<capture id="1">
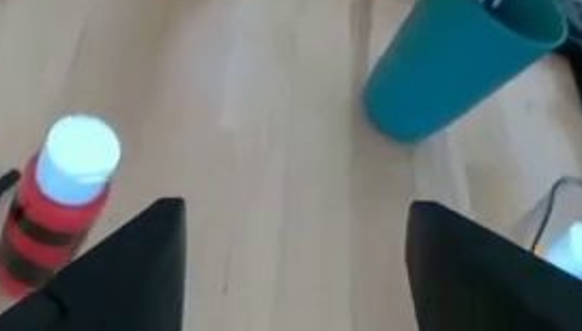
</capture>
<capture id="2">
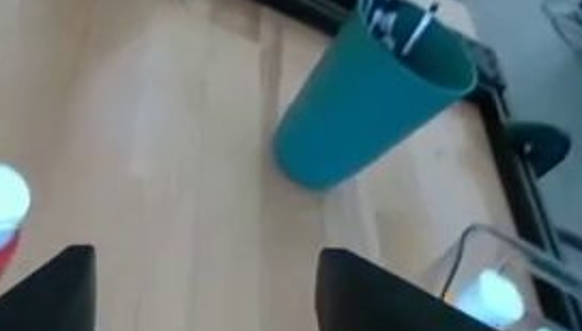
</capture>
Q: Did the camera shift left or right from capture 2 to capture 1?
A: Left
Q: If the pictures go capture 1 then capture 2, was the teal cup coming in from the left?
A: No
